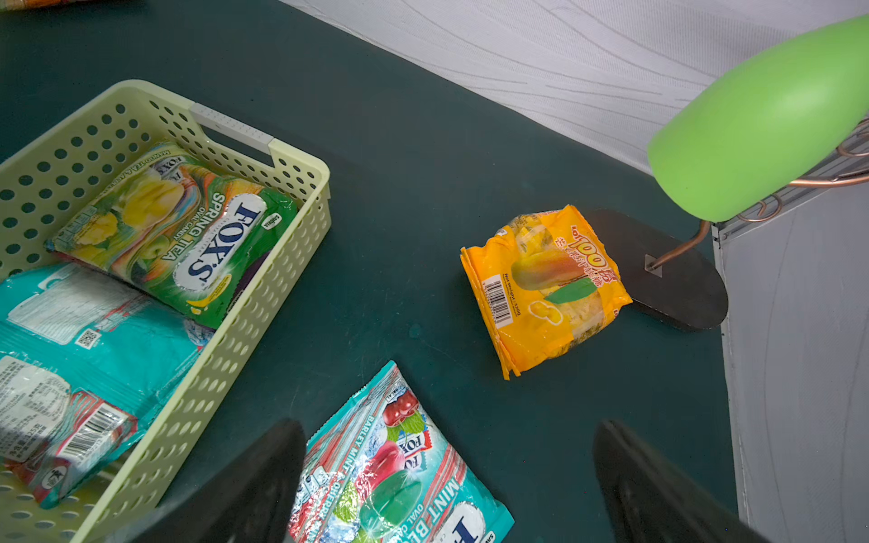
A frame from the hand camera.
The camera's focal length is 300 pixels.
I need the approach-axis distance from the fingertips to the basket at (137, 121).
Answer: 0.257 m.
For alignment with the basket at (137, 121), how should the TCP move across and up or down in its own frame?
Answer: Left 0.302 m, then up 0.073 m.
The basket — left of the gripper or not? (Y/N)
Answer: Y.
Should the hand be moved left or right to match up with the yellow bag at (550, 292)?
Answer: Right.
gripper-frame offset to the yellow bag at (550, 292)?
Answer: Right 0.111 m, then down 0.082 m, then forward 0.218 m.
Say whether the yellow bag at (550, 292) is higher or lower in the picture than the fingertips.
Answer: Higher.
